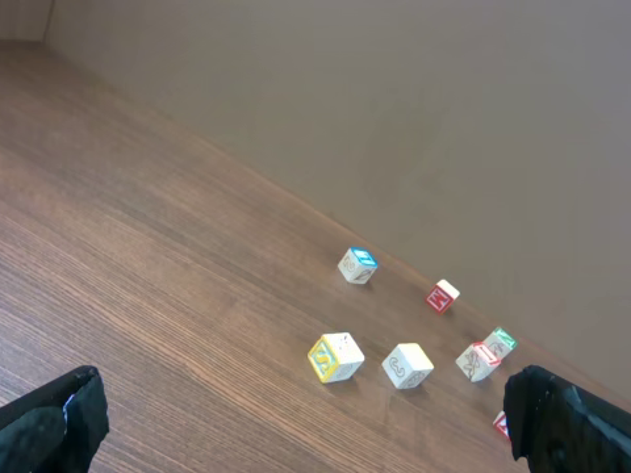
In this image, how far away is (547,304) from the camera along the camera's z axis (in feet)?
2.00

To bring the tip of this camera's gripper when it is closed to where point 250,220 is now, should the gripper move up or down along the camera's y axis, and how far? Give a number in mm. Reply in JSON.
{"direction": "up", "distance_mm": 53}

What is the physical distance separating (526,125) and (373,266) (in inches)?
10.36

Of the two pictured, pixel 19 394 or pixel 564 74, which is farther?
pixel 564 74

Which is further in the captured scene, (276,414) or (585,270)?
(585,270)

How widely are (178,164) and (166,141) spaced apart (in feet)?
0.20

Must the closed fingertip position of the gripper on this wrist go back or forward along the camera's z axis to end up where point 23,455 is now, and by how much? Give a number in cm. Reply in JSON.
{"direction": "back", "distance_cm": 2.6}

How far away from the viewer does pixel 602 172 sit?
53.2cm

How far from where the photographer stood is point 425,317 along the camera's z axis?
531 mm

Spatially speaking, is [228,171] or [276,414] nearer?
[276,414]

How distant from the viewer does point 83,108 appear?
1.705ft

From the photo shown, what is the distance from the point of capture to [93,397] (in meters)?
0.09

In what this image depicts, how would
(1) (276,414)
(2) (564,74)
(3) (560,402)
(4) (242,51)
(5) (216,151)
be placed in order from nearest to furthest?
(3) (560,402) < (1) (276,414) < (2) (564,74) < (4) (242,51) < (5) (216,151)

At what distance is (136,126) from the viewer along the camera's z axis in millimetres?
552

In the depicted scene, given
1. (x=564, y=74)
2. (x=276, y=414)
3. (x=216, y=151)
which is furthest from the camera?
(x=216, y=151)

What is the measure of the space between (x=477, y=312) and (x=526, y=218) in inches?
6.06

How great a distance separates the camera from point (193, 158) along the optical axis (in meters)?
0.56

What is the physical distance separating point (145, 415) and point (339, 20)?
48.9 centimetres

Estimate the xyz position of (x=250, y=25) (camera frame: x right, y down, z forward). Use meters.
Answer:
(-0.086, -0.277, 0.559)

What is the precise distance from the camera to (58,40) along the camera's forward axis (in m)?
0.62

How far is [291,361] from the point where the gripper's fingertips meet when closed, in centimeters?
26.4

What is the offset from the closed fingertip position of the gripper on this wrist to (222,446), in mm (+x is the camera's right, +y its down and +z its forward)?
(-56, 94, 164)

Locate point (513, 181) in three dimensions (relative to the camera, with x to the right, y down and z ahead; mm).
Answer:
(261, -72, 560)

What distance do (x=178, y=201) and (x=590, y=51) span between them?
49.9cm

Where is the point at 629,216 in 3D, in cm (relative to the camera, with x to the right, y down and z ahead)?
(40.4, -2.6, 54.5)

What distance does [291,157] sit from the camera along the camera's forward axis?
0.61m

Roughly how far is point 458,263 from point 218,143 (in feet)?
1.28
